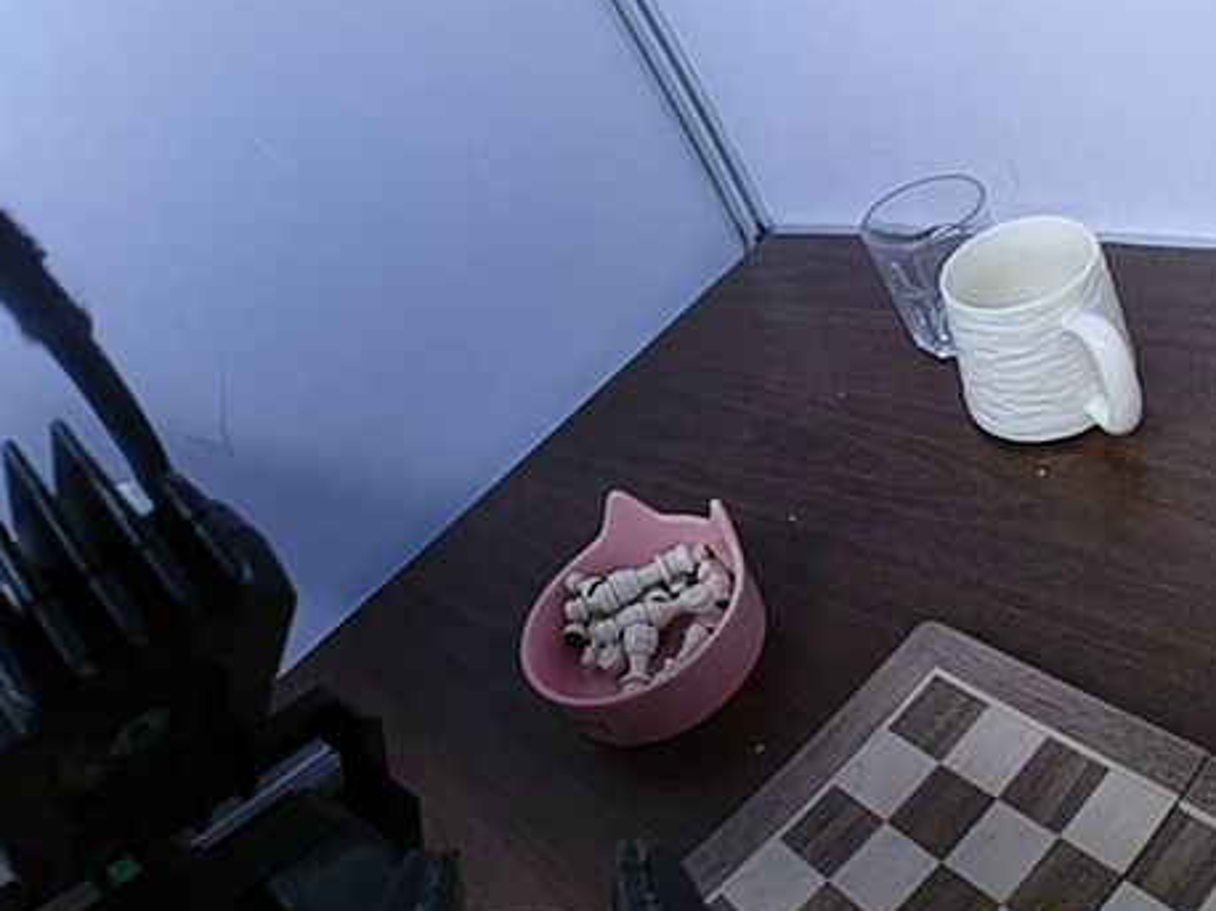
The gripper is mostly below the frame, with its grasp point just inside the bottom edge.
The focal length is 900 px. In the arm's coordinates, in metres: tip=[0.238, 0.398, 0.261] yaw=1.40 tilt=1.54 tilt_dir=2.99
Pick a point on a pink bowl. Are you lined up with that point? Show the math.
Pink bowl: at (611, 718)
Going straight down, the gripper lands at: (537, 890)
Offset right in the picture ≈ -0.083 m (as if seen from straight overhead; perspective puts the point's pixel right of the landing spot)
Offset up in the picture ≈ 0.244 m
Picture right, in the arm's axes = (cos(yaw), sin(yaw)) = (cos(1.40), sin(1.40)) = (0.170, 0.985)
Picture up, in the arm's axes = (-sin(yaw), cos(yaw)) = (-0.985, 0.170)
Move = offset right × picture right + offset up × picture up = -0.083 × (0.170, 0.985) + 0.244 × (-0.985, 0.170) = (-0.254, -0.040) m
Target = tip + move = (0.238, 0.398) + (-0.254, -0.040) = (-0.016, 0.358) m
Distance to move = √((-0.254)² + (-0.040)²) = 0.257 m
Lined up (within 0.02 m)? 0.257 ≥ 0.02, so no
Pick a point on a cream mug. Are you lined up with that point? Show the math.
Cream mug: at (1044, 346)
Going straight down, the gripper lands at: (537, 890)
Offset right in the picture ≈ 0.186 m
Offset up in the picture ≈ 0.305 m
Picture right, in the arm's axes = (cos(yaw), sin(yaw)) = (cos(1.40), sin(1.40)) = (0.170, 0.985)
Picture up, in the arm's axes = (-sin(yaw), cos(yaw)) = (-0.985, 0.170)
Move = offset right × picture right + offset up × picture up = 0.186 × (0.170, 0.985) + 0.305 × (-0.985, 0.170) = (-0.269, 0.235) m
Target = tip + move = (0.238, 0.398) + (-0.269, 0.235) = (-0.031, 0.633) m
Distance to move = √((-0.269)² + 0.235²) = 0.357 m
Lined up (within 0.02 m)? 0.357 ≥ 0.02, so no
